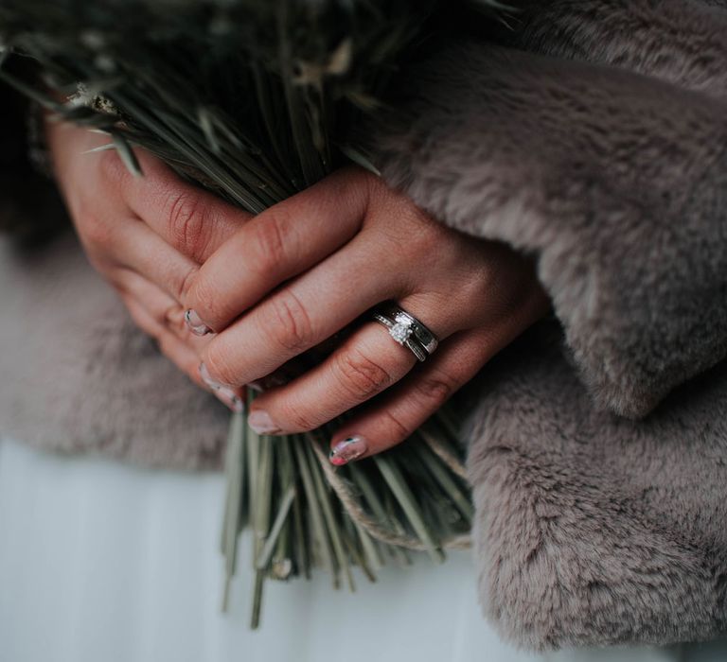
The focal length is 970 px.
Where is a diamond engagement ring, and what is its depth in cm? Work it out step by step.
Position in the image: (407, 330)
Endpoints: (379, 307), (433, 351)
Size in pixels = √((433 − 379)² + (351 − 307)²) = 70 px
True size ≈ 1.9 cm
Depth = focal length × true size / size in pixels = 970 × 1.9 / 70 = 26.3 cm
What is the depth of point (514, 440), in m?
0.28
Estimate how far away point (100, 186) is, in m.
0.31
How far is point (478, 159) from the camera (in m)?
0.23
